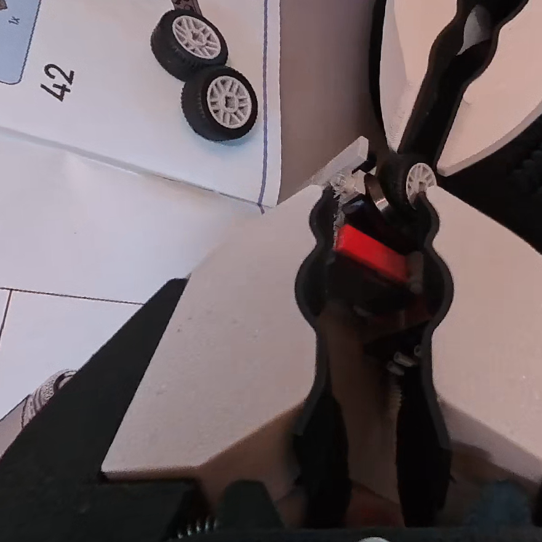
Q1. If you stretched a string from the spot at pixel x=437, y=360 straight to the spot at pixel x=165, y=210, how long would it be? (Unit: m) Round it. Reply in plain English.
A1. Roughly 0.09m.

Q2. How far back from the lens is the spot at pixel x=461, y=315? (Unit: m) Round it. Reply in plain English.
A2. It's about 0.08m away.

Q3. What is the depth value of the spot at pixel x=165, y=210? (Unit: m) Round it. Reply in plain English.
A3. Approximately 0.14m.

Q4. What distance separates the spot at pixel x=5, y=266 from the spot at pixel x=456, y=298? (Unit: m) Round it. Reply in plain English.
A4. approx 0.10m

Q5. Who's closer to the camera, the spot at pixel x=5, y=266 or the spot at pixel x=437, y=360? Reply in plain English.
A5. It's the spot at pixel x=437, y=360.

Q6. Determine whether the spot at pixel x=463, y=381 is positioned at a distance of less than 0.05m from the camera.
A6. no

